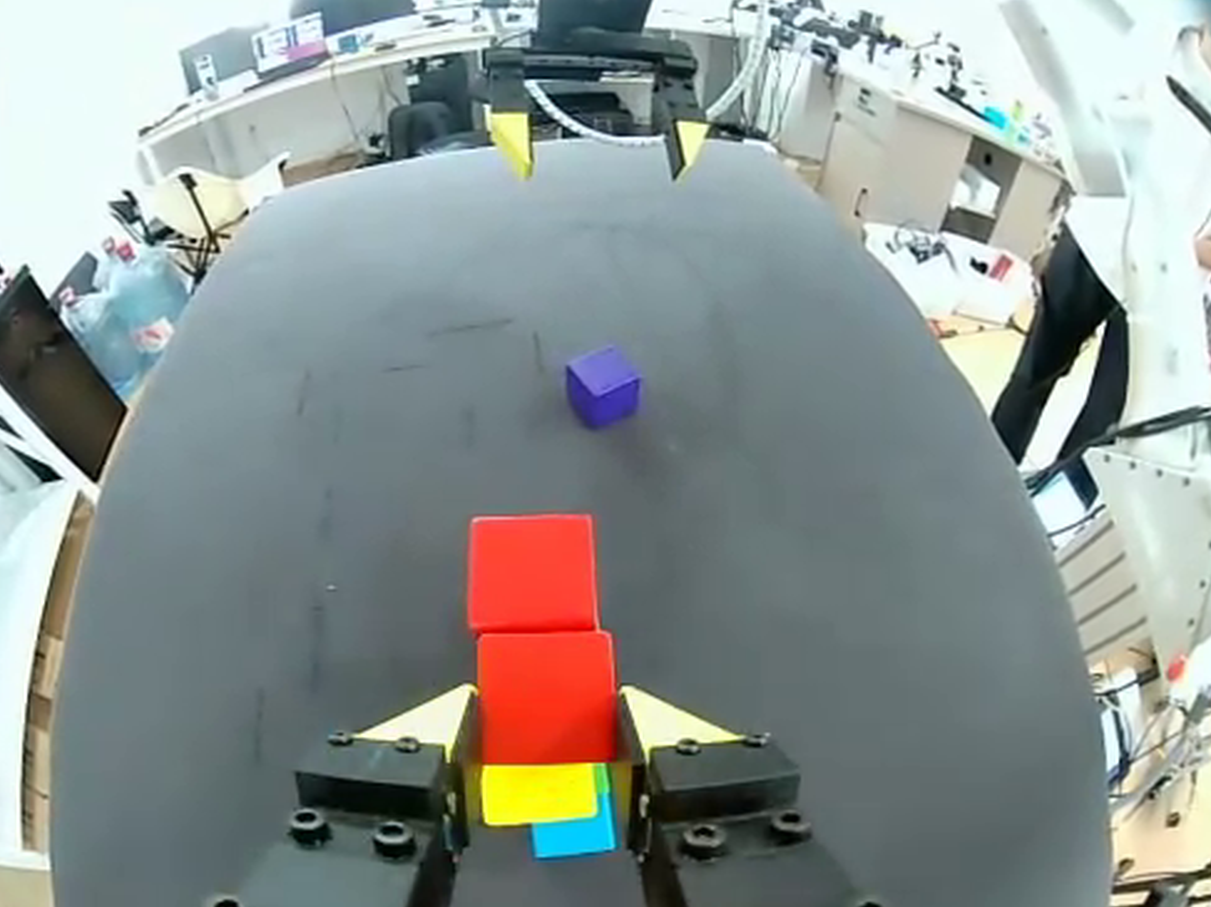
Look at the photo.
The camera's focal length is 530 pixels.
The true width of the red cube at pixel (x=548, y=684) is 0.030 m.
Between the red cube at pixel (x=548, y=684) and the purple cube at pixel (x=603, y=378), the one that comes first in depth is the red cube.
